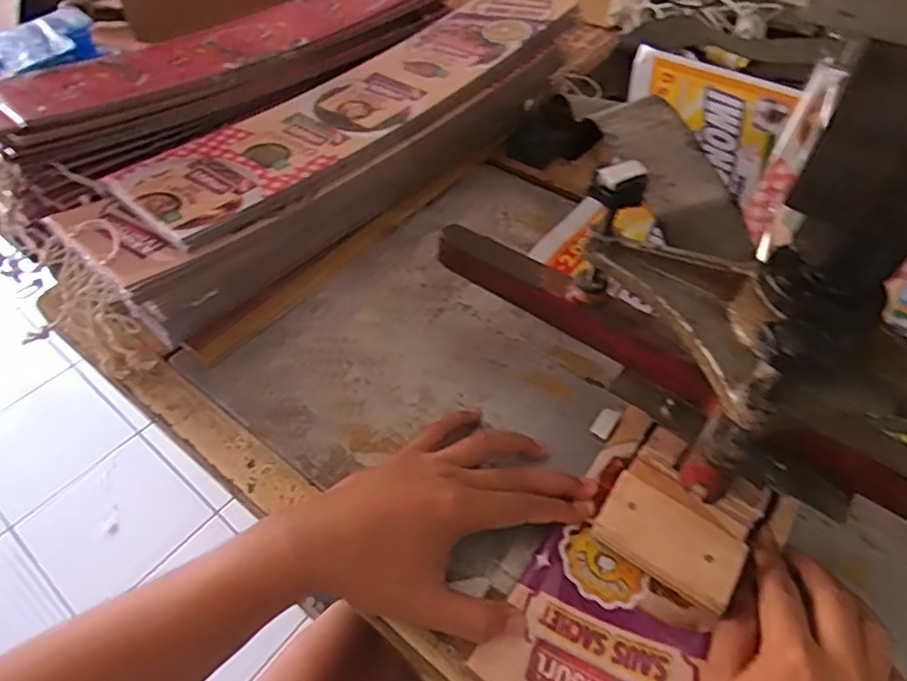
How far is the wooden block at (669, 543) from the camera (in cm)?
36.8
